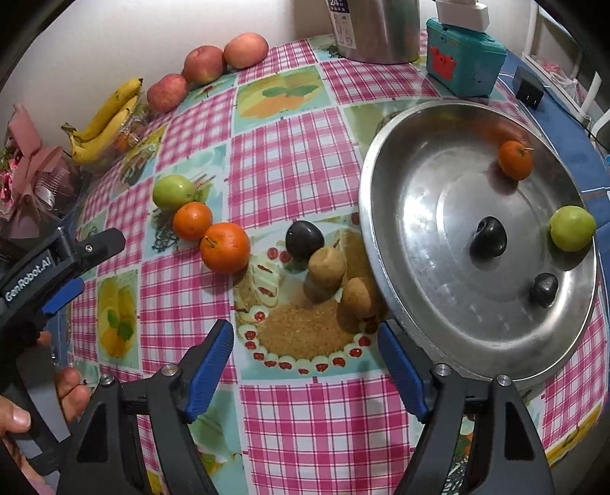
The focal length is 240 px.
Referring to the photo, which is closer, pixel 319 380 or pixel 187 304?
pixel 319 380

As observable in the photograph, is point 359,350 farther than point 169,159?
No

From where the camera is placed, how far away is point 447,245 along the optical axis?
149 mm

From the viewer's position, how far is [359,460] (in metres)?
0.118

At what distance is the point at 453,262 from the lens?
14.5 centimetres

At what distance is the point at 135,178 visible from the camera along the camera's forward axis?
0.268 m

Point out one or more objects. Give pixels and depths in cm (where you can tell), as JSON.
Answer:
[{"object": "teal box", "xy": [463, 67]}, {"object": "green fruit", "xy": [174, 192], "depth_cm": 19.1}, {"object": "metal tray", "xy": [439, 213], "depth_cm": 15.5}, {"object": "dark plum", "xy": [305, 240], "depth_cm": 15.7}]

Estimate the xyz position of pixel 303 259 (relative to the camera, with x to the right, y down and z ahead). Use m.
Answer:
(0.000, -0.002, 0.164)

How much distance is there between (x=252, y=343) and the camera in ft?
0.546

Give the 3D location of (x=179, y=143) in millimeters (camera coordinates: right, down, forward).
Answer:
(-169, -162, 256)

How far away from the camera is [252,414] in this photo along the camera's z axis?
0.495 feet

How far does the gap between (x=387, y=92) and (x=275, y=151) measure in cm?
14.5

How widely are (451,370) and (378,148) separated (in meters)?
0.144

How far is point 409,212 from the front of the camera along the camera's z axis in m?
0.160

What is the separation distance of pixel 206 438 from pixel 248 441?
0.044 meters

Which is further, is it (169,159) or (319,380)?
(169,159)

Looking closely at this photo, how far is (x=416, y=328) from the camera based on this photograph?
0.112 metres

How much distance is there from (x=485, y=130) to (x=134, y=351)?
1.410 ft
